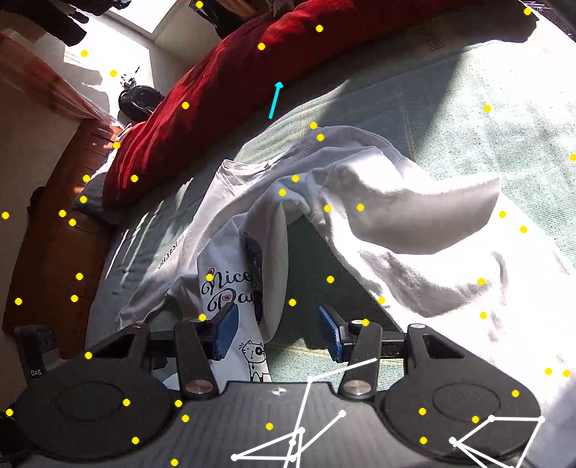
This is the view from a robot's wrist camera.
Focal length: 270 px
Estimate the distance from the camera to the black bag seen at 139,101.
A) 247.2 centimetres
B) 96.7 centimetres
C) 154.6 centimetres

C) 154.6 centimetres

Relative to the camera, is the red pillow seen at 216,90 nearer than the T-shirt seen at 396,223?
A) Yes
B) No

B) No

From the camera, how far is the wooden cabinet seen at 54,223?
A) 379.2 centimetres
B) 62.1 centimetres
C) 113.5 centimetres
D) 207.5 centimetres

C) 113.5 centimetres

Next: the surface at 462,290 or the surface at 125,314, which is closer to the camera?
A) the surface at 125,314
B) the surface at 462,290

B) the surface at 462,290

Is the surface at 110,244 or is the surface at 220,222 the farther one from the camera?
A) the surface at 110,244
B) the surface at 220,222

A) the surface at 110,244

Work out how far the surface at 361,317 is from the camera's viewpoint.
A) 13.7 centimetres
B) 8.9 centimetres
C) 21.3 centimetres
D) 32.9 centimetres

C) 21.3 centimetres

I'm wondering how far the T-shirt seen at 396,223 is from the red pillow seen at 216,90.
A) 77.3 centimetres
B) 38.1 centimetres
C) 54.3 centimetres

C) 54.3 centimetres

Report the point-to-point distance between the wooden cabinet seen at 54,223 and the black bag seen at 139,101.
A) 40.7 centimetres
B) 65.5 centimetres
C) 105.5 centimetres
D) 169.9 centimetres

C) 105.5 centimetres

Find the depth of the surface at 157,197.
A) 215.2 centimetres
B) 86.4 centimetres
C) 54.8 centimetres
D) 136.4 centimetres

B) 86.4 centimetres

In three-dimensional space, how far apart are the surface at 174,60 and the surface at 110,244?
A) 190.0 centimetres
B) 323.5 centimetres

A) 190.0 centimetres

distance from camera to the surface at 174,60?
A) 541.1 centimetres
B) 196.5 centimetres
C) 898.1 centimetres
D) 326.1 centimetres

B) 196.5 centimetres

